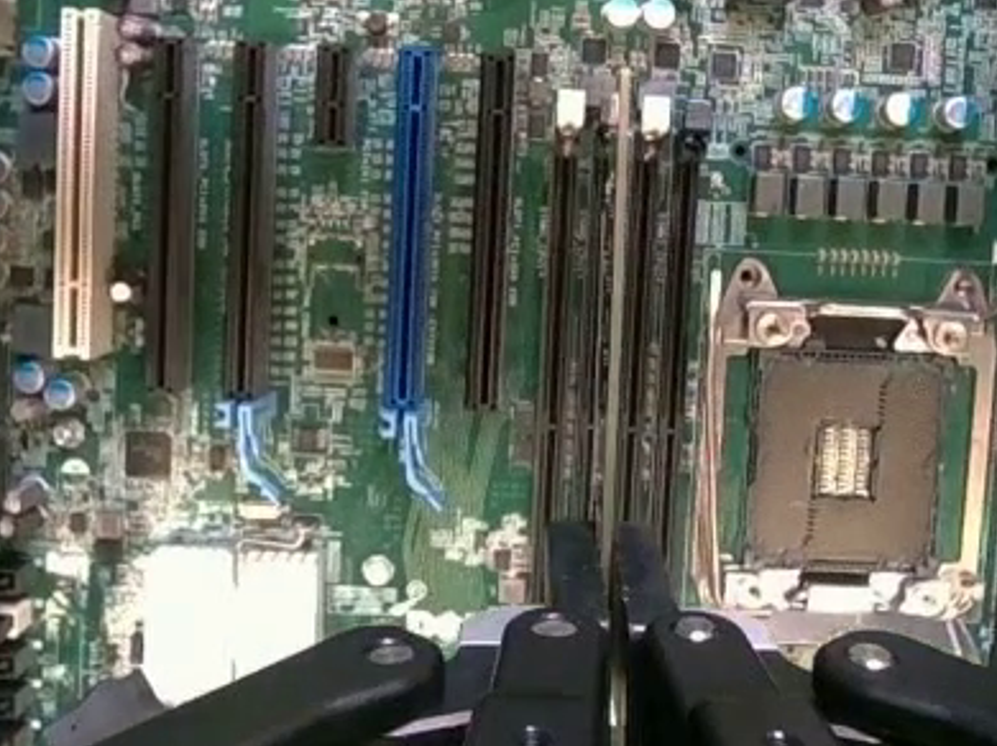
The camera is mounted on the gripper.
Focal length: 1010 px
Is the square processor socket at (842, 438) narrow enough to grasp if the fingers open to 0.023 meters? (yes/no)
no

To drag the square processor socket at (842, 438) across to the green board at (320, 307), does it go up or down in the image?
up

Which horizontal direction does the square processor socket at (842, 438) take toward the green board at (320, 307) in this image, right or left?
left

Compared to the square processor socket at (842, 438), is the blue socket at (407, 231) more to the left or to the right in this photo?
left

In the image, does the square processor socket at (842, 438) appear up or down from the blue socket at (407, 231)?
down

